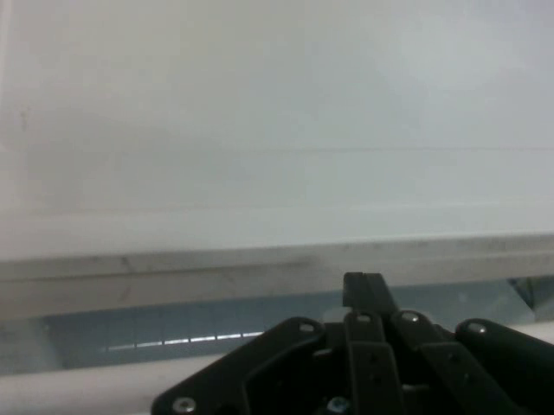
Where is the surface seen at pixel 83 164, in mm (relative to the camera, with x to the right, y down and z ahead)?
(-85, -19, 231)

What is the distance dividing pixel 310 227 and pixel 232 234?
0.117 feet

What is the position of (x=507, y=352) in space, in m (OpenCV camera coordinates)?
(0.056, 0.036, 0.129)

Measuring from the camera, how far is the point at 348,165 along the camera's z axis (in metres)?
0.261

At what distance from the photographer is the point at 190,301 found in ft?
0.819

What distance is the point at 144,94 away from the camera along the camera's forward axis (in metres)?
0.262

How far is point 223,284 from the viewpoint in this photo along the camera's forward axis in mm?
243

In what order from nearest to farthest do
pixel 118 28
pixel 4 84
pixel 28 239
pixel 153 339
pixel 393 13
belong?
pixel 28 239, pixel 4 84, pixel 118 28, pixel 393 13, pixel 153 339

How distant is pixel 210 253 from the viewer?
0.724 ft

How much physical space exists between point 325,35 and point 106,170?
161 millimetres

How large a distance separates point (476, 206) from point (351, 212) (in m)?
0.067

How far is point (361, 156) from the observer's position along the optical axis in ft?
0.874

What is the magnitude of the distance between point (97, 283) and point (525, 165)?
0.746 ft

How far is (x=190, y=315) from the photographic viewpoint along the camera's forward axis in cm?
51.3

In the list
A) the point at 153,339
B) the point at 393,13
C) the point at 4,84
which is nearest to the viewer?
the point at 4,84

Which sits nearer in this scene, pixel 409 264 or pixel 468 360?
pixel 468 360

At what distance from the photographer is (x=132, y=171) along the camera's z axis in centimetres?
23.4

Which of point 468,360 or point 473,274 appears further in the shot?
point 473,274

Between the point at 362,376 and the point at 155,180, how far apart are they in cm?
15.3

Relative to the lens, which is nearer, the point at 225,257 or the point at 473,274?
the point at 225,257

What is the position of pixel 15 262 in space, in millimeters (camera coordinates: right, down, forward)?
(-100, 21, 201)

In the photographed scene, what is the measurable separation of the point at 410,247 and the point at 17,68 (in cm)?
20.7

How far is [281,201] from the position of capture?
0.790 feet
